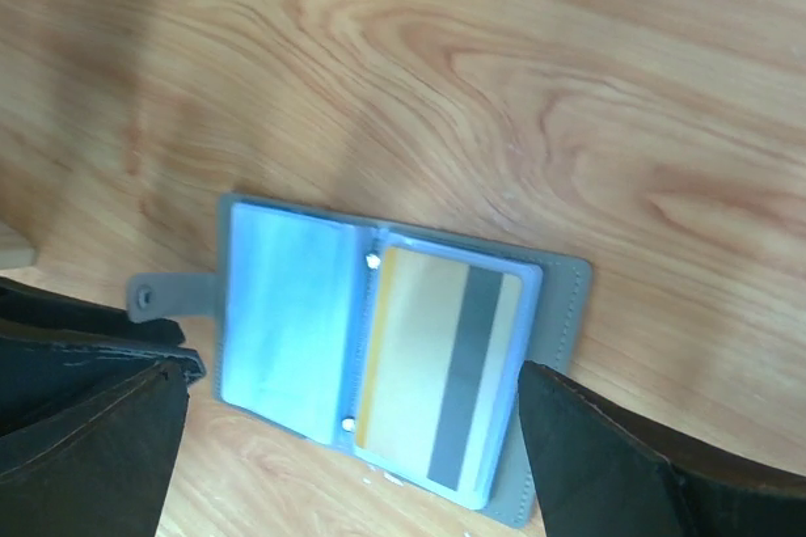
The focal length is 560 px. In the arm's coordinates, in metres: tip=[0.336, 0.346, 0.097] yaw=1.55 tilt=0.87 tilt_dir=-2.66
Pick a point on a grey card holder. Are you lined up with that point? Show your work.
Grey card holder: pixel (385, 317)
Spot straight below the gripper: (432, 334)
Gap right in the image ≈ -0.020 m
Gap up in the image ≈ 0.005 m
Image right, in the arm's axes = (cos(yaw), sin(yaw)) = (cos(1.55), sin(1.55)) = (0.021, 1.000)
Image up, in the arm's axes = (-sin(yaw), cos(yaw)) = (-1.000, 0.021)
Move = gap right × image right + gap up × image up = -0.020 × (0.021, 1.000) + 0.005 × (-1.000, 0.021) = (-0.005, -0.020) m
Target = tip + move = (0.336, 0.346) + (-0.005, -0.020) = (0.331, 0.326) m
Distance to move = √((-0.005)² + (-0.020)²) = 0.021 m
Lined up (within 0.02 m)? 0.021 ≥ 0.02, so no
